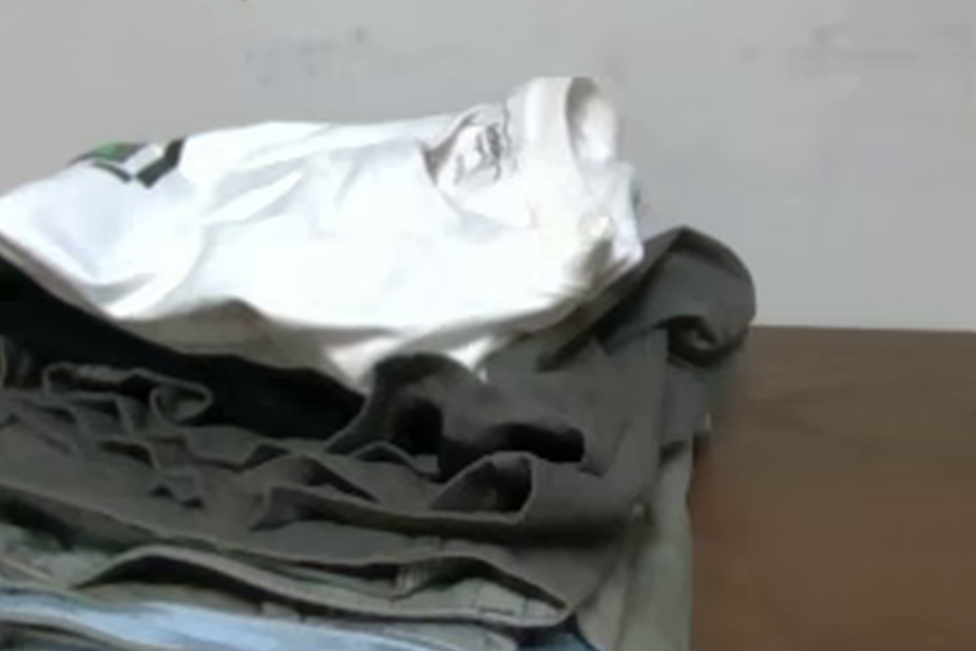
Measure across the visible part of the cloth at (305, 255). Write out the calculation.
Actual size ≈ 19.1 cm
Opposite edges: (60, 293), (630, 205)
Size in pixels = √((630 − 60)² + (293 − 205)²) = 577 px
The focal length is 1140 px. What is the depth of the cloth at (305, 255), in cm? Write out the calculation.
Depth = focal length × actual size ÷ size in pixels = 1140 × 19.1 ÷ 577 = 37.7 cm
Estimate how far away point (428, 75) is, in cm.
55.4
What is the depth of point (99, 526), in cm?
33.1
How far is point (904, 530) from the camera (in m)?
0.45
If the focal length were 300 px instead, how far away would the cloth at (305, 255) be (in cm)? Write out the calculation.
Depth = focal length × actual size ÷ size in pixels = 300 × 19.1 ÷ 577 = 9.9 cm
